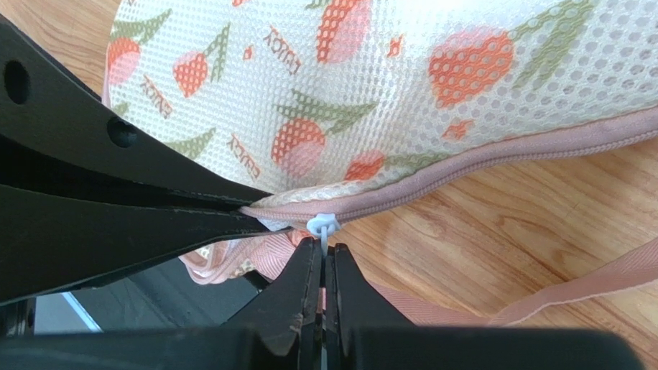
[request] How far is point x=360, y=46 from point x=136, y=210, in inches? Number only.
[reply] 3.3
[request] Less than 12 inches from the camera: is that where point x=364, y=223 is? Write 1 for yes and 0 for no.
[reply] 1
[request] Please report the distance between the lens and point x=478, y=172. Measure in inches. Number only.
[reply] 7.4
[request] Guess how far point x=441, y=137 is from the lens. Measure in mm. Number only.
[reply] 135
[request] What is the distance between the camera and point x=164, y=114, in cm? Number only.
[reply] 20.6
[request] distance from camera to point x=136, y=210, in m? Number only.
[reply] 0.117
